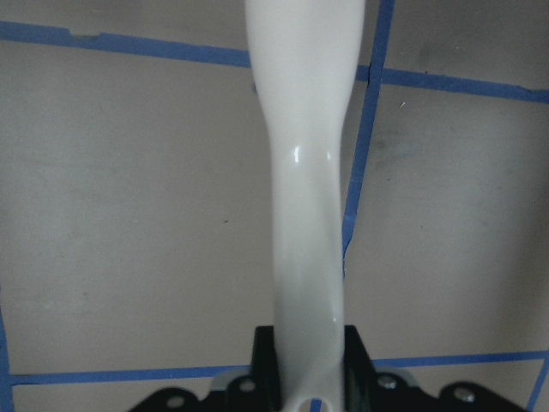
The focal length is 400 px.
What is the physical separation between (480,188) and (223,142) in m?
0.205

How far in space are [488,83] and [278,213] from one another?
23.8cm

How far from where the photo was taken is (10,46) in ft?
0.725

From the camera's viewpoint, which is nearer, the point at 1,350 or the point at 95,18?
the point at 95,18

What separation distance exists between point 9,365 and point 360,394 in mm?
281

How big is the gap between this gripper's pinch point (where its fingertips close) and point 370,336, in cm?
20.1

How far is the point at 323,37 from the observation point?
0.379ft

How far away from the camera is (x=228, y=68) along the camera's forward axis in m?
0.248

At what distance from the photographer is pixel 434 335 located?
35.4cm

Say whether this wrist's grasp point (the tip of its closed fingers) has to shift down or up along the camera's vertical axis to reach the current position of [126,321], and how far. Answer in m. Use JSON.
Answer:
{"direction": "down", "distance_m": 0.027}

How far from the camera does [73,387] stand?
301 mm

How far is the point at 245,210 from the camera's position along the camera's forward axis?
0.281 meters

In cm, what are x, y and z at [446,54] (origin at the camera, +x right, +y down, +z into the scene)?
(11.5, -10.2, 27.2)

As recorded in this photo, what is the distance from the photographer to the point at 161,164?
0.851 ft

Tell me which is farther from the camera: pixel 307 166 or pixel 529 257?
pixel 529 257

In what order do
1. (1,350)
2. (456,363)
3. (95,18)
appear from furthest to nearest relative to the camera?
1. (456,363)
2. (1,350)
3. (95,18)

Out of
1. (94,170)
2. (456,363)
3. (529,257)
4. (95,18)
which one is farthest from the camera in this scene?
(456,363)

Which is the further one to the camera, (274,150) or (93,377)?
(93,377)

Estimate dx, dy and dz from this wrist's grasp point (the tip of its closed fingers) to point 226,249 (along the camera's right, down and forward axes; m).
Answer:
(-0.050, -0.027, 0.128)

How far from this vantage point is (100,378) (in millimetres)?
303

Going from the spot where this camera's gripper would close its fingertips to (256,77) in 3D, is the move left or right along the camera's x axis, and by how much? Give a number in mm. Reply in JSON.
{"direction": "left", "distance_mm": 18}

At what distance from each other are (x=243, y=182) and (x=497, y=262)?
232mm

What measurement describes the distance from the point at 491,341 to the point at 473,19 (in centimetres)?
28.2

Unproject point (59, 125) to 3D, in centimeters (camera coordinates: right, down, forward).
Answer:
(-13.3, -4.7, 24.0)

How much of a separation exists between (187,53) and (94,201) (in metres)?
0.112

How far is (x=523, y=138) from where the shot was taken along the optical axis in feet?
1.004

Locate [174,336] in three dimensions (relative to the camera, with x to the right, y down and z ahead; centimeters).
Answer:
(-8.0, 10.2, 30.4)
